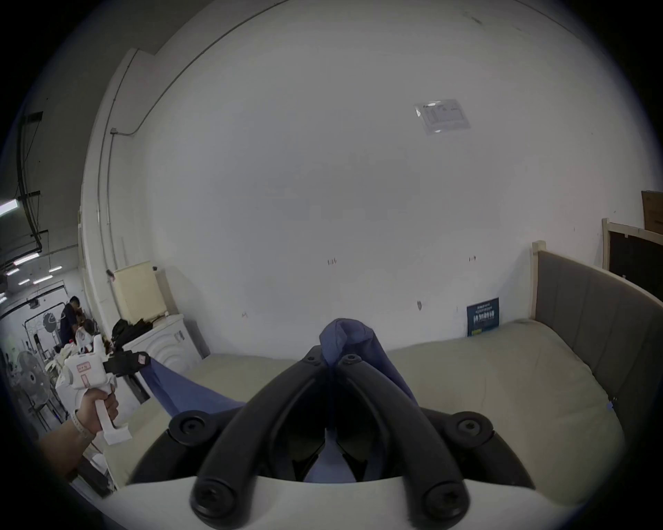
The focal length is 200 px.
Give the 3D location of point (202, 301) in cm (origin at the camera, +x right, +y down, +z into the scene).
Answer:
(-94.9, 26.7, 122.6)

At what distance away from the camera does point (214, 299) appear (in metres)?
1.17

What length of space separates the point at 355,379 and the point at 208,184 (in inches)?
52.03

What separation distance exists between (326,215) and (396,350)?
70.2 cm

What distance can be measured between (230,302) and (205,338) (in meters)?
0.57

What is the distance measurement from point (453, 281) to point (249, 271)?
40.38 inches

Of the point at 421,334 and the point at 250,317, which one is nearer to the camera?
the point at 421,334

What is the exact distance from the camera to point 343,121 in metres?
0.73

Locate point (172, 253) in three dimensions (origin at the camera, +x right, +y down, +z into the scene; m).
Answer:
(-1.294, -0.097, 1.247)

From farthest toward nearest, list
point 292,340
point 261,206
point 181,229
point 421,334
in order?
point 181,229
point 292,340
point 261,206
point 421,334

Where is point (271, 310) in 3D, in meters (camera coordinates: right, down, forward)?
(-0.335, 0.251, 1.037)

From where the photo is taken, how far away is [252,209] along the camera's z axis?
93.9 cm

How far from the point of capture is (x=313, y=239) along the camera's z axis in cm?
88.0

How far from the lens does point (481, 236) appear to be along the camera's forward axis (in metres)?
0.67

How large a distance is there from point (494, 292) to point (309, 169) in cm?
101.8

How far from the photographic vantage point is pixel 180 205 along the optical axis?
1.11m

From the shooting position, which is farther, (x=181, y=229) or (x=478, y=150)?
(x=181, y=229)

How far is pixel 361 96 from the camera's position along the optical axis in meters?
0.67

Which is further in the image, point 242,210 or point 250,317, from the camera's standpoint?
point 250,317

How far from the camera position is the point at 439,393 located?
19.32 inches

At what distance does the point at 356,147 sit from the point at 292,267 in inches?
24.71

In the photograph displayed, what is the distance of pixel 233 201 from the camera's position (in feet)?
3.16

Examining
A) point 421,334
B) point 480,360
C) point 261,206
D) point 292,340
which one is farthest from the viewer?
point 292,340
